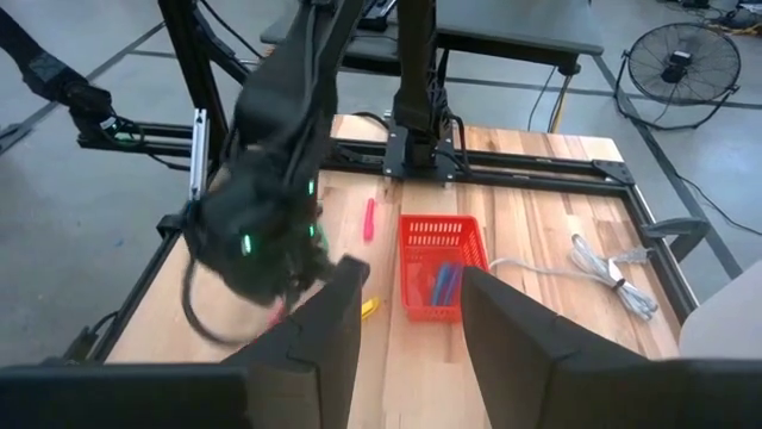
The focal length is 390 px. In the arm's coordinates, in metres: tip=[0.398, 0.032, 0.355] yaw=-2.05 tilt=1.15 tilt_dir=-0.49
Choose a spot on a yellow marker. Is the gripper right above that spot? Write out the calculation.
Yellow marker: pixel (372, 304)
Going straight down, the gripper lands: below the picture
Gap right in the picture ≈ -0.008 m
Gap up in the picture ≈ 0.219 m
Picture right, in the arm's axes = (cos(yaw), sin(yaw)) = (cos(-2.05), sin(-2.05)) = (-0.461, -0.887)
Picture up, in the arm's axes = (-sin(yaw), cos(yaw)) = (0.887, -0.461)
Move = gap right · picture right + gap up · picture up = -0.008 · (-0.461, -0.887) + 0.219 · (0.887, -0.461) = (0.198, -0.094) m
Target = tip + move = (0.398, 0.032) + (0.198, -0.094) = (0.596, -0.062) m
Distance to move = √(0.198² + (-0.094)²) = 0.219 m
Lined up (within 0.02 m)? 0.219 ≥ 0.02, so no
